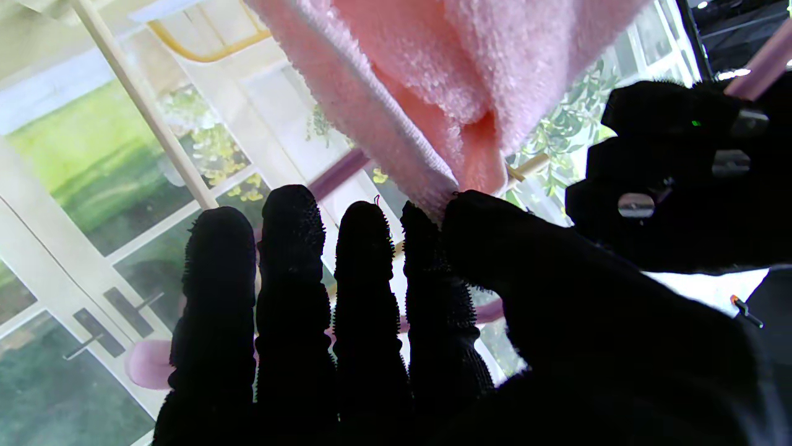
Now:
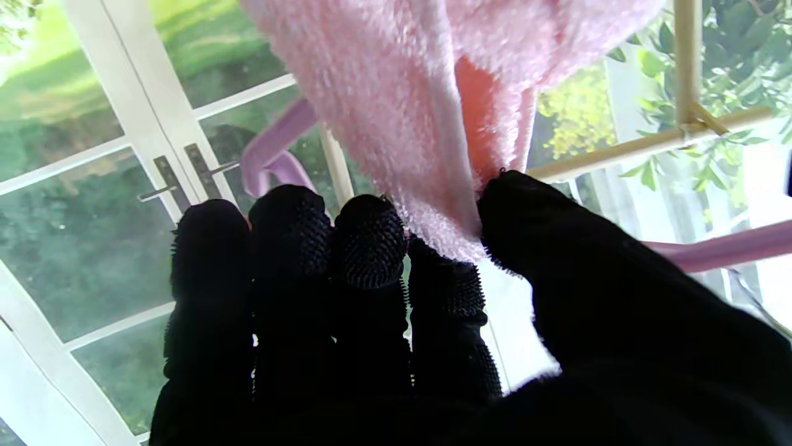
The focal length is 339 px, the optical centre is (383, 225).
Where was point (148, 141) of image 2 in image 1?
[63, 299]
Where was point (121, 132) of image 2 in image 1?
[33, 299]
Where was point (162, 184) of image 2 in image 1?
[87, 336]
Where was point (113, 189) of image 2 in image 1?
[34, 357]
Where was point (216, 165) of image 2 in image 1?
[140, 300]
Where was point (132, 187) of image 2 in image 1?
[55, 349]
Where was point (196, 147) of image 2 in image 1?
[116, 290]
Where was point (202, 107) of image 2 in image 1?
[113, 253]
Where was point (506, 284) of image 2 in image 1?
hidden
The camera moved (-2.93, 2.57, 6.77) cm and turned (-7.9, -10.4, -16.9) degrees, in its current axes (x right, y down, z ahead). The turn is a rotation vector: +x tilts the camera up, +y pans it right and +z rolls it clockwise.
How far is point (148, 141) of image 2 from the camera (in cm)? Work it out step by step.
Match in image 1: (63, 299)
Lens distortion: small
Without the rotation = (63, 299) rotated by (7.9, 10.4, 16.9) degrees = (163, 171)
Shift in y = 171 − 141 = 30 px
Pixels from centre = 171 − 225 = -54 px
Depth = (focal length × move down − pixels from centre × move ahead) ÷ shift = (339 × 2.57 − (-54) × 6.77) ÷ 30 = (871.23 − (-365.58)) ÷ 30 = 1236.81 ÷ 30 = 41.2 cm
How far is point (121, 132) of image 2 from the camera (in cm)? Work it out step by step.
Match in image 1: (33, 299)
Lens distortion: small
Without the rotation = (33, 299) rotated by (7.9, 10.4, 16.9) degrees = (142, 164)
Shift in y = 164 − 132 = 32 px
Pixels from centre = 164 − 225 = -61 px
Depth = (focal length × move down − pixels from centre × move ahead) ÷ shift = (339 × 2.57 − (-61) × 6.77) ÷ 32 = (871.23 − (-412.97)) ÷ 32 = 1284.2 ÷ 32 = 40.1 cm
